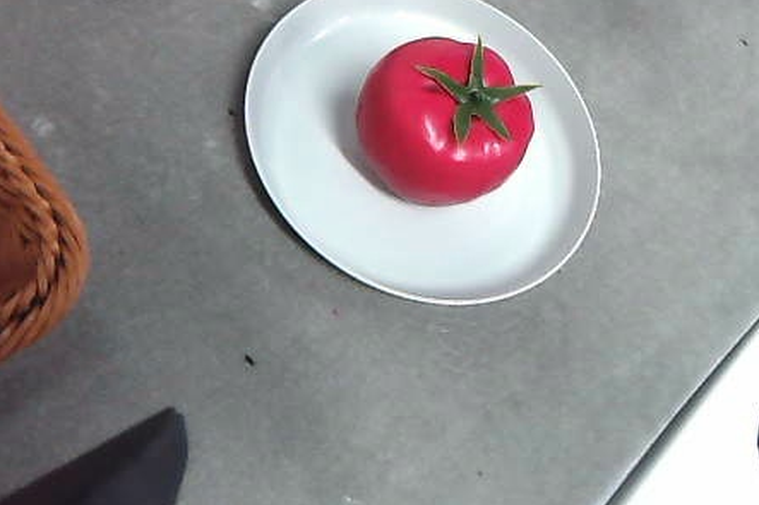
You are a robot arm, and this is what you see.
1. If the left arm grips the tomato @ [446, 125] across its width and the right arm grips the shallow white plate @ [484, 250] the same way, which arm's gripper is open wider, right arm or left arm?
right arm
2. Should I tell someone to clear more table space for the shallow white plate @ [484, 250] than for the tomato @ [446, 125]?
yes
